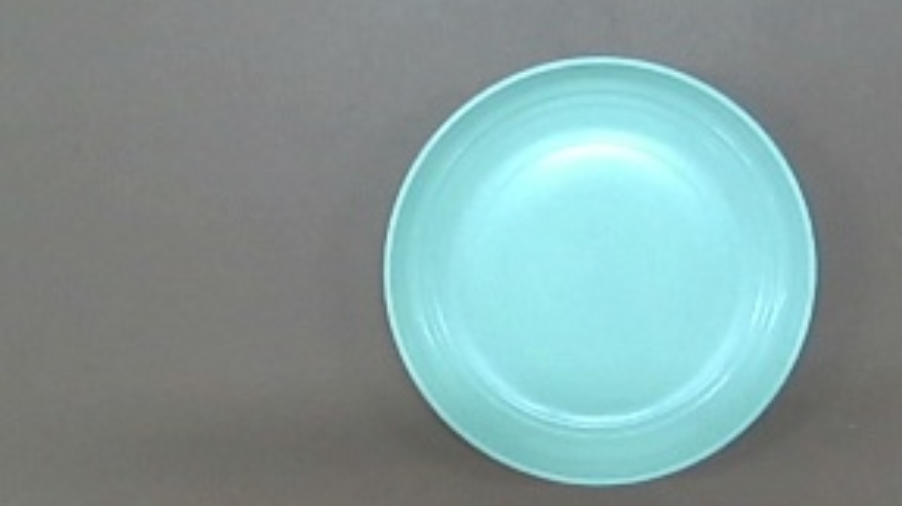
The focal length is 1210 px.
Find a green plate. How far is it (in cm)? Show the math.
Location: (603, 276)
Edges: (447, 425), (751, 120)
Apparent span = √((751 − 447)² + (425 − 120)²) = 431 px
Actual span ≈ 19.7 cm
Depth = focal length × actual span ÷ apparent span = 1210 × 19.7 ÷ 431 = 55.3 cm
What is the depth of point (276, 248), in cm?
57.9
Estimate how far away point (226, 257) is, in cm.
58.0
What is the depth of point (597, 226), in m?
0.568
